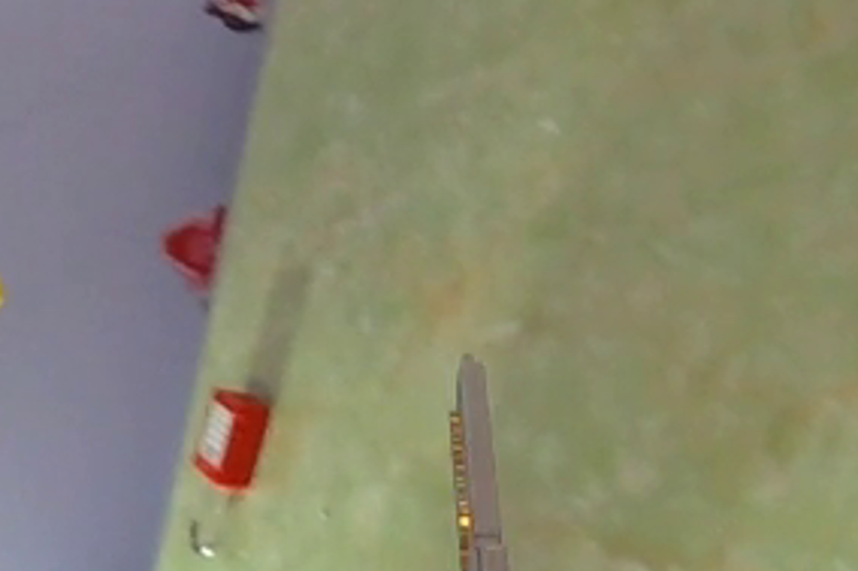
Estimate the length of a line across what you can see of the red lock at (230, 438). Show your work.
Physical size ≈ 4.9 cm
Opposite edges: (217, 484), (243, 394)
Apparent size = √((243 − 217)² + (484 − 394)²) = 94 px
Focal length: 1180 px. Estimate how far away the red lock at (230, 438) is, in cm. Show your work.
Depth = focal length × physical size / apparent size = 1180 × 4.9 / 94 = 61.5 cm
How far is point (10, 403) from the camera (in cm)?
75.0
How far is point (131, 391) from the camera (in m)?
0.795
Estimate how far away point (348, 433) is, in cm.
55.9
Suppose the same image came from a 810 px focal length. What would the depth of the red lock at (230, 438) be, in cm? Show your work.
Depth = focal length × physical size / apparent size = 810 × 4.9 / 94 = 42.2 cm
